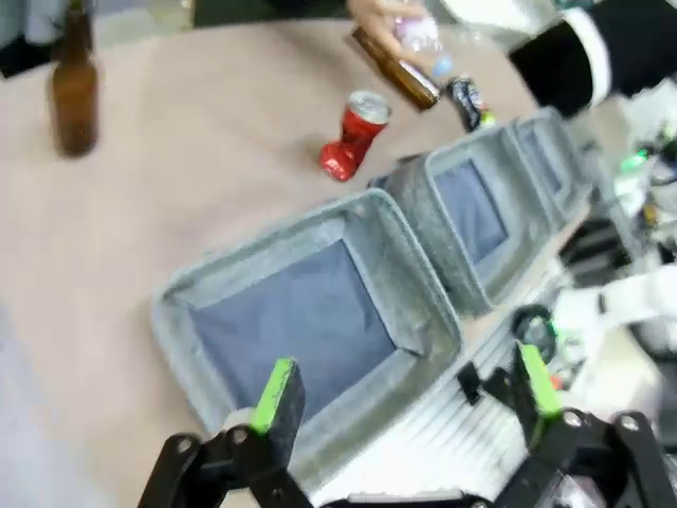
Input: camera to the crushed black can @ (465,101) distance pls
Answer in a sentence.
Output: I'd estimate 67.7 centimeters.
Input: For the crushed red can @ (355,132) and the spot at (70,231), whose distance to the camera is larger? Answer in a sentence.
Output: The crushed red can @ (355,132) is further.
Input: How far does the camera sit from the spot at (390,282)? Tell me briefly.
Output: Roughly 47.5 centimeters from the viewpoint.
Input: what depth is the tabletop @ (189,179) at
Tell me briefly.
Output: 40.3 centimeters or so.
Input: Give the 3D distance separating the crushed black can @ (465,101) and the crushed red can @ (355,132). Tell me briefly.
Output: About 38.8 centimeters, straight-line.
Input: Could you figure out which of the spot at (175,412) and the spot at (261,151) is farther away? Answer in a sentence.
Output: The farther one is the spot at (261,151).
Input: Measured from the camera, is the spot at (75,349) farther than the spot at (412,304)?
Output: no
Input: If I'm looking through this camera, how far away is the spot at (26,383)? Tell me briefly.
Output: Roughly 26.6 centimeters.
